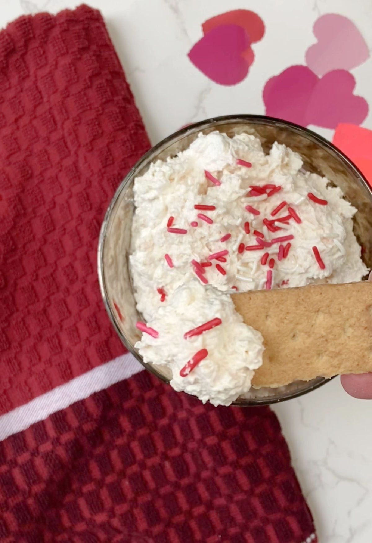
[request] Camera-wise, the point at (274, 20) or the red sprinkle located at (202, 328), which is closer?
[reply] The red sprinkle located at (202, 328)
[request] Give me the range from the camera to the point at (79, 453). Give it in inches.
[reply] 11.2 in
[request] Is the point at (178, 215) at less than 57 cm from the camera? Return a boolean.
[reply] True
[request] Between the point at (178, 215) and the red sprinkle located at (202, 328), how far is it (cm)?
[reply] 4.9 cm
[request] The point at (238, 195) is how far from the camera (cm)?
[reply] 24.9 cm
